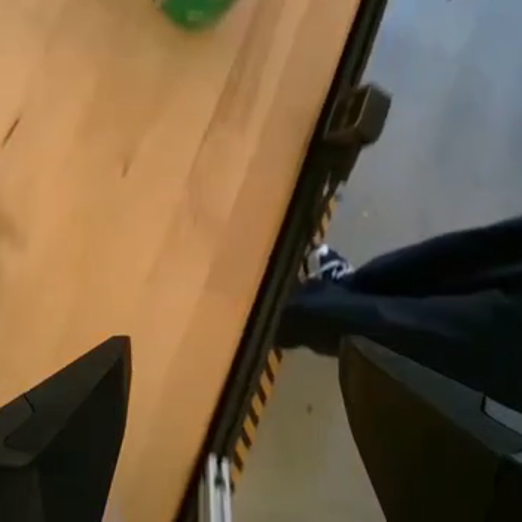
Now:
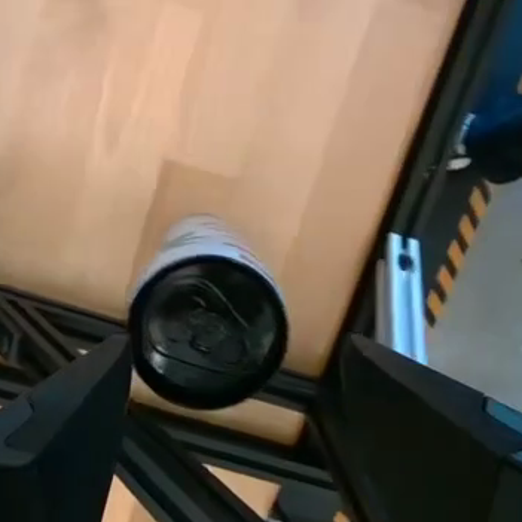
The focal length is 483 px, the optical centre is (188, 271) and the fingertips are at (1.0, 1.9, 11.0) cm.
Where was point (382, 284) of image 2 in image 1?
[203, 500]
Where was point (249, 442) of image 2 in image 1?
out of view
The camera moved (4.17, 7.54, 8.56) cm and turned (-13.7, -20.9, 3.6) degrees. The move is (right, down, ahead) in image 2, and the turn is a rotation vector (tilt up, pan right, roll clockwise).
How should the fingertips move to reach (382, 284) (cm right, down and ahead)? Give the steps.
Match in image 1: (203, 500)
Lens distortion: small
Corrected for the turn = (203, 500) rotated by (13.7, 20.9, -3.6) degrees = (393, 376)
Disparity in y = 376 − 284 = 92 px
Pixels from centre = 376 − 271 = 105 px
Depth = (focal length × move down − pixels from centre × move ahead) ÷ disparity = (483 × 7.54 − 105 × 8.56) ÷ 92 = (3641.82 − 898.8) ÷ 92 = 2743.02 ÷ 92 = 29.8 cm
Right of the camera = (x − centre x) × depth ÷ focal length = (382 − 188) × 29.8 ÷ 483 = 12.0 cm
Down from the camera = (y − centre y) × depth ÷ focal length = (284 − 271) × 29.8 ÷ 483 = 0.8 cm
Offset = (right, down, depth) − fingertips = (12.0, 0.8, 29.8) − (1.0, 1.9, 11.0) = (11.0, -1.1, 18.8) cm
Between the fingers? no
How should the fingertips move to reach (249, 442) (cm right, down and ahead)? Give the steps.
Match in image 1: out of view, so can't triangulate
Estimated depth ≈ 32.1 cm
Right of the camera = (x − centre x) × depth ÷ focal length = (249 − 188) × 32.1 ÷ 483 = 4.1 cm
Down from the camera = (y − centre y) × depth ÷ focal length = (442 − 271) × 32.1 ÷ 483 = 11.4 cm
Offset = (right, down, depth) − fingertips = (4.1, 11.4, 32.1) − (1.0, 1.9, 11.0) = (3.1, 9.5, 21.1) cm
Between the fingers? no
